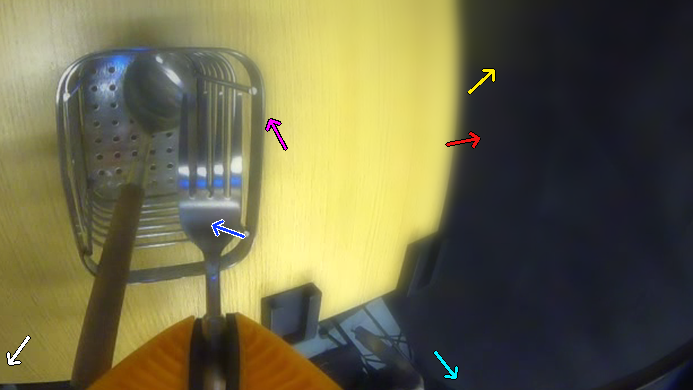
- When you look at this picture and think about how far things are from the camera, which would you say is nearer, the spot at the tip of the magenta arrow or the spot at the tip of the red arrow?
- The spot at the tip of the magenta arrow.
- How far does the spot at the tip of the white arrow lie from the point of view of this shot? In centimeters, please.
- Approximately 19.7 cm.
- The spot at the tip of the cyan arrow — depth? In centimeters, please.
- Approximately 123.1 cm.
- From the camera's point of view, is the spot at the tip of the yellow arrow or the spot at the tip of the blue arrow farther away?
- The spot at the tip of the yellow arrow.
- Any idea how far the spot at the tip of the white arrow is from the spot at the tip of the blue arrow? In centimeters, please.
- Approximately 29.0 cm.
